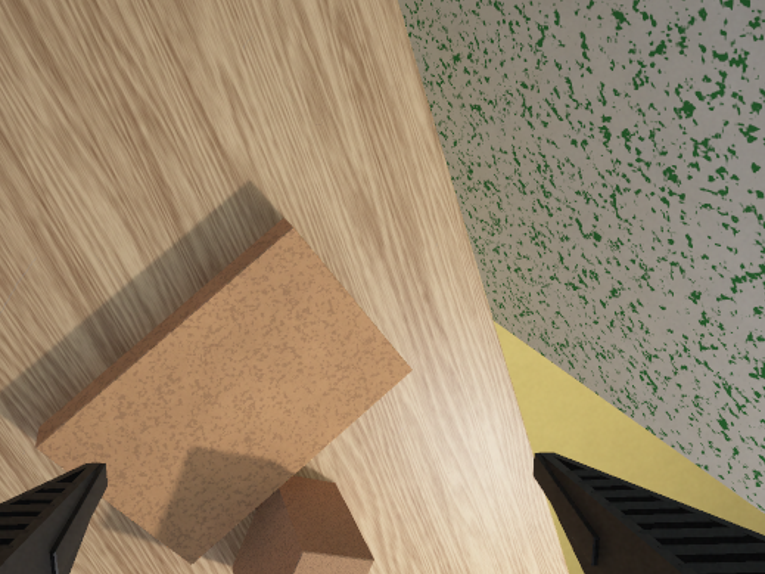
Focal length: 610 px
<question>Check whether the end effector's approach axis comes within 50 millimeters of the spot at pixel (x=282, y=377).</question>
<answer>No.</answer>
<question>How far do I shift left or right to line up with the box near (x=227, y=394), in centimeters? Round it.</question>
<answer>Lining my fingers up with the box near (x=227, y=394) takes a sideways move of 6 centimeters to the left.</answer>
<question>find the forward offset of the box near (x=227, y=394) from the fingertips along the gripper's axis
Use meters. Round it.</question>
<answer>The gripper's remaining advance to be level with the box near (x=227, y=394) is 0.27 meters.</answer>
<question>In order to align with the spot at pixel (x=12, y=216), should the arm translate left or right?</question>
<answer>To center on the spot at pixel (x=12, y=216), the arm must translate left.</answer>
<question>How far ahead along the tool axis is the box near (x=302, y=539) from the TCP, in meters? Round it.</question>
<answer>The fingertips would come level with the box near (x=302, y=539) after a forward move of 0.25 meters.</answer>
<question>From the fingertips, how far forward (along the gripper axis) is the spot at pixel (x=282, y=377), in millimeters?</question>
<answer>The remaining forward travel before the fingers are even with the spot at pixel (x=282, y=377) is 282 millimeters.</answer>
